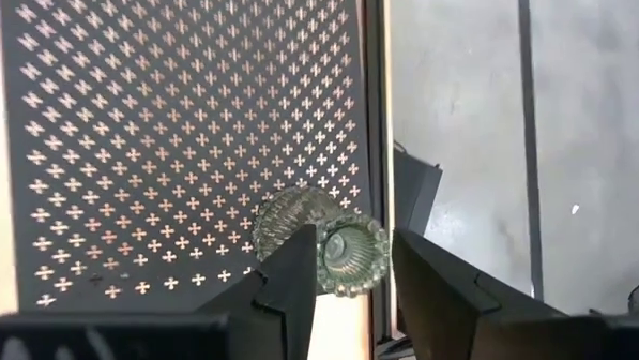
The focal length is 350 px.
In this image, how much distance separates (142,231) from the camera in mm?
208

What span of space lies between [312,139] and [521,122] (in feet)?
5.152

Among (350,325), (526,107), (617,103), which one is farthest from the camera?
(617,103)

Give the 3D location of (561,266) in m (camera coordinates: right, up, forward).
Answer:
(1.111, -0.396, 1.556)

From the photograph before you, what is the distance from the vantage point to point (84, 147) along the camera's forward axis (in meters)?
0.201

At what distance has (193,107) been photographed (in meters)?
0.220

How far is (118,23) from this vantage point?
20.9cm

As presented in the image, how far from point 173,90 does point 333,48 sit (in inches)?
4.41

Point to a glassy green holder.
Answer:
[321,240]

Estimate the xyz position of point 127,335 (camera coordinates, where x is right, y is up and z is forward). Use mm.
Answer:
(-19, -15, 34)

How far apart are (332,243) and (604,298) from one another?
2.090 m

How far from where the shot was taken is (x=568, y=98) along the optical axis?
1.603m

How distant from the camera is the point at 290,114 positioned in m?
0.239

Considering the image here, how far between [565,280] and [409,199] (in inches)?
49.97

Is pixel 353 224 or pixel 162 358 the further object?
pixel 353 224

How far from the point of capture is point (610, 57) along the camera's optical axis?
67.03 inches

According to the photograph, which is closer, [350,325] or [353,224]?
[353,224]

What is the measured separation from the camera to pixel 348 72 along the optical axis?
252mm
